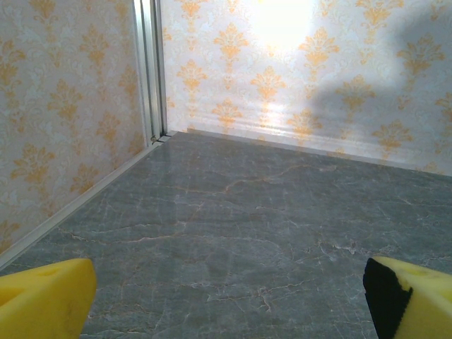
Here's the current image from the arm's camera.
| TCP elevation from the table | 12.5cm |
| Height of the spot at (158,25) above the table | 18.0cm |
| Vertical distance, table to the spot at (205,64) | 12.0cm |
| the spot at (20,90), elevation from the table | 11.9cm |
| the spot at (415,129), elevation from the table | 5.2cm |
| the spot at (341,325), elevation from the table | 0.0cm |
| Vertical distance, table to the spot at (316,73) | 12.2cm |
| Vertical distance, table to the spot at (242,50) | 14.8cm |
